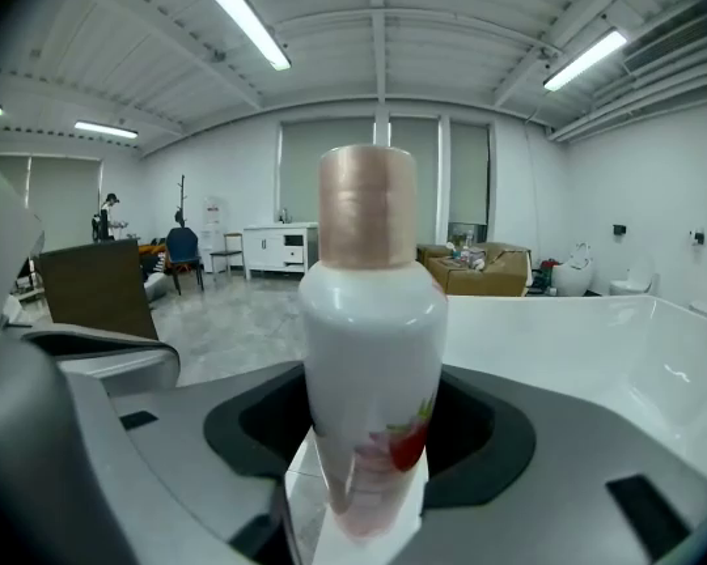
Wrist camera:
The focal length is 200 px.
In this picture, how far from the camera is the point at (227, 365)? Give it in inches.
41.8 inches

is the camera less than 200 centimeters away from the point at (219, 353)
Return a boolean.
true

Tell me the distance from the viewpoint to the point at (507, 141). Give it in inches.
83.9 inches

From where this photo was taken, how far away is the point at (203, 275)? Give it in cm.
296.1 centimeters

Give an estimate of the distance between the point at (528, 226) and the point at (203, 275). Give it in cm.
538.7 centimeters

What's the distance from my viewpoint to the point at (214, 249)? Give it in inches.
120.3 inches

